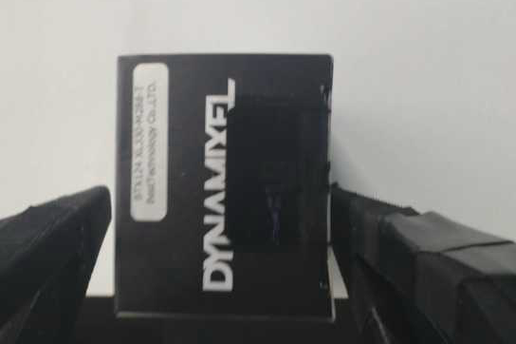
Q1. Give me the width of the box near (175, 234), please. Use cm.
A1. 4.8 centimetres

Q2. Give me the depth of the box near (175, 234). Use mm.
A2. 130 millimetres

